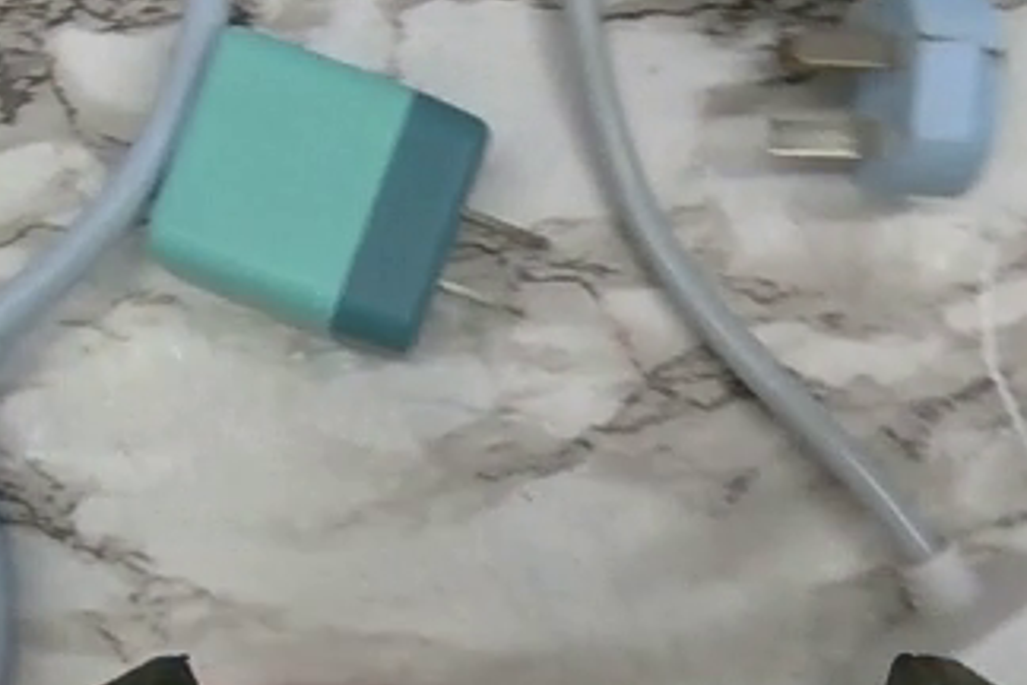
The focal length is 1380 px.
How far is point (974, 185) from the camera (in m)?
0.239
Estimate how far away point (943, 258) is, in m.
0.264
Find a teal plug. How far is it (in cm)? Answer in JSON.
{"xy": [321, 179], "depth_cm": 21.6}
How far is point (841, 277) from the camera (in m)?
0.260
